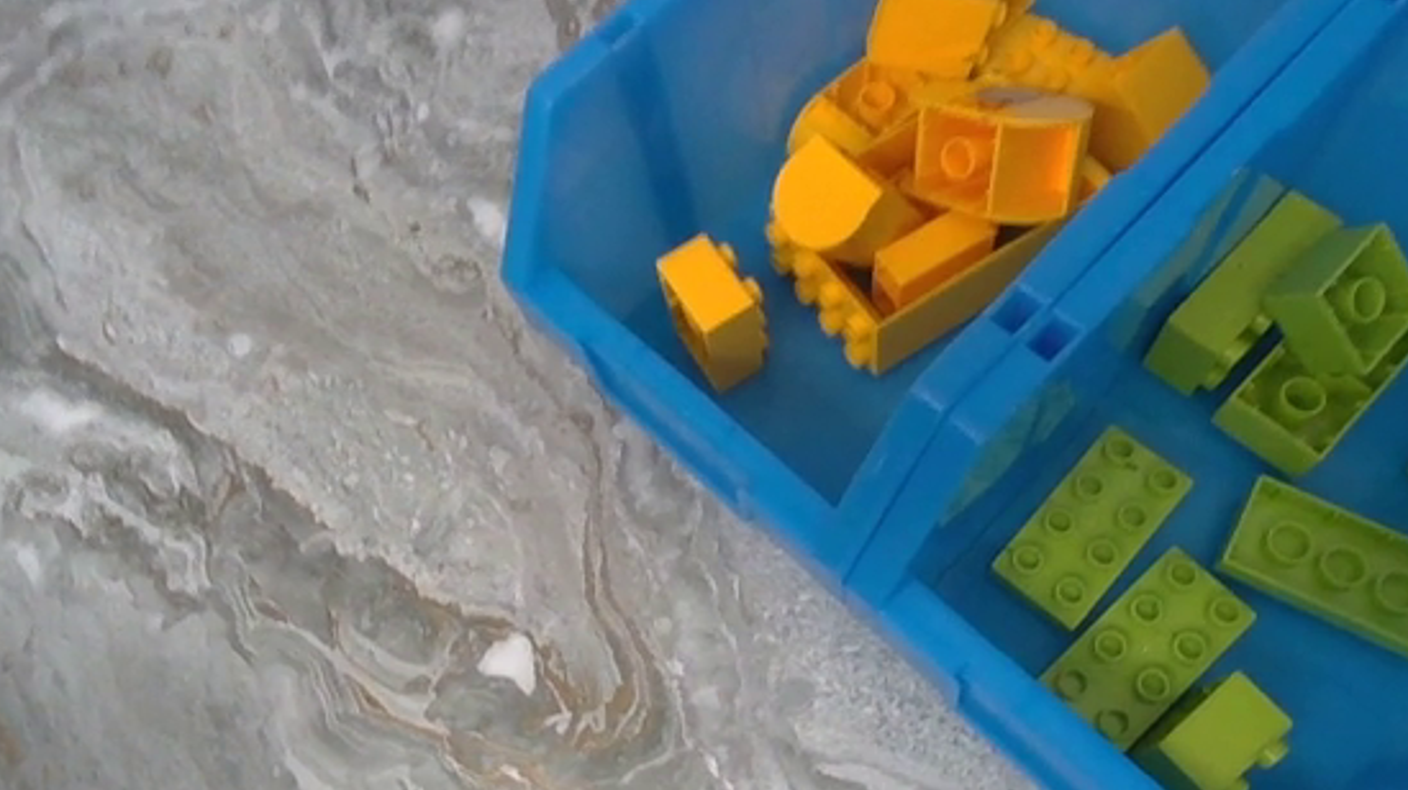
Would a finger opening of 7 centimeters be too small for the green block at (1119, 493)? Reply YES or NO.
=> NO
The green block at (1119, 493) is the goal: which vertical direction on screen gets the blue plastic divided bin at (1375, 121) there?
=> down
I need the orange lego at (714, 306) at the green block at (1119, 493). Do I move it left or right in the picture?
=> right
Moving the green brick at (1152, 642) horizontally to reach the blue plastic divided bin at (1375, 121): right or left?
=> right
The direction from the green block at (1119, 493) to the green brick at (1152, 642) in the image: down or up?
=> down
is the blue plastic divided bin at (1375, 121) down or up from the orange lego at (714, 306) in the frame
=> up
